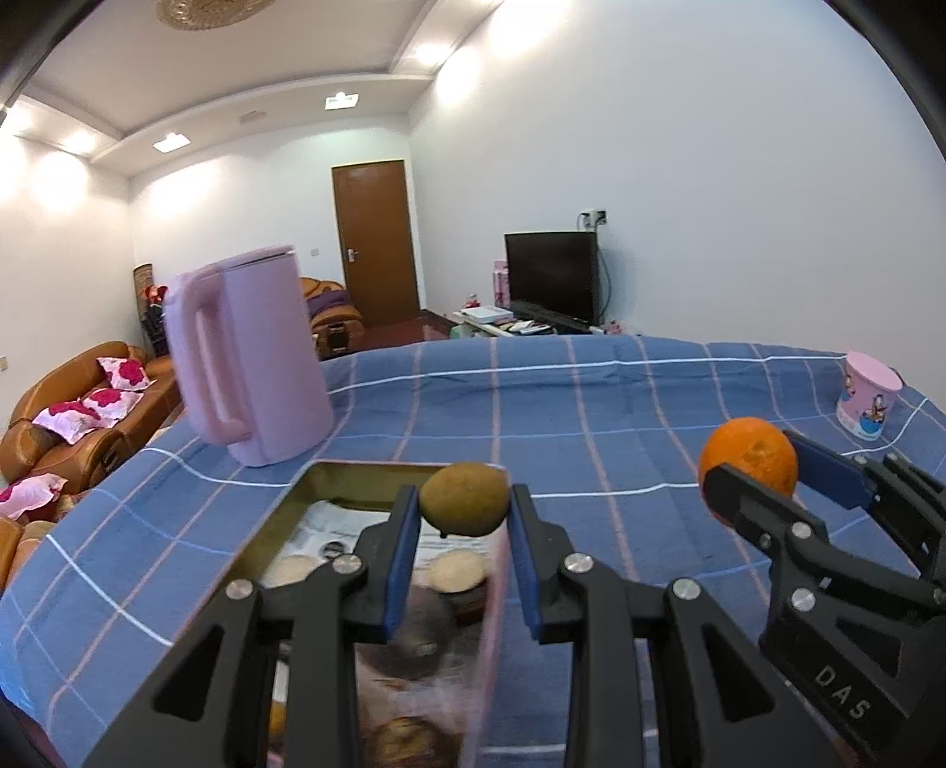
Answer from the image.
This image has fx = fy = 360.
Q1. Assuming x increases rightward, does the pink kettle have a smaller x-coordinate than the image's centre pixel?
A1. yes

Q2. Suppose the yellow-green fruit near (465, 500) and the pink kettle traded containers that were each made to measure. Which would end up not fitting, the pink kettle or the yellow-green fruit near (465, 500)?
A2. the pink kettle

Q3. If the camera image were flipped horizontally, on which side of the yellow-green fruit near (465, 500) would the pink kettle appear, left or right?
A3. right

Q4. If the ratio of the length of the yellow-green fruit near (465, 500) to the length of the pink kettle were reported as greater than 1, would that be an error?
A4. yes

